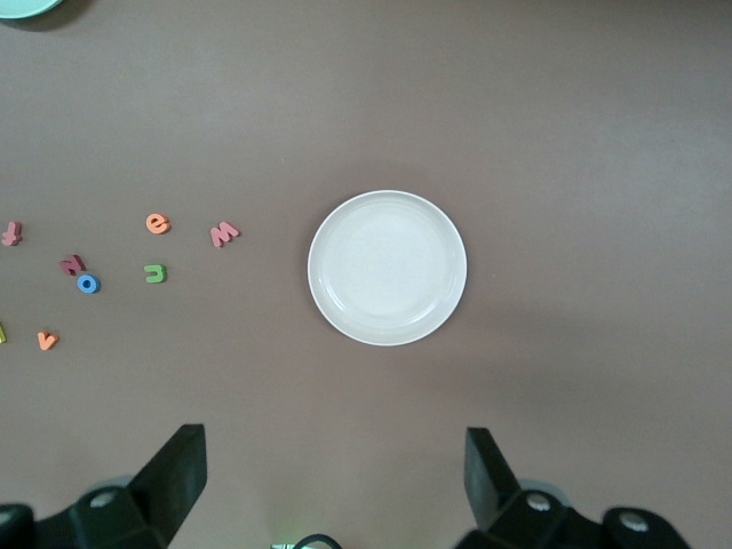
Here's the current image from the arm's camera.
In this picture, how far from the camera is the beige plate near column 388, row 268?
57.3 centimeters
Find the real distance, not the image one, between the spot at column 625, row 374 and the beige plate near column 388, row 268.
35.6 centimeters
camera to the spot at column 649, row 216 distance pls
55.5 centimeters
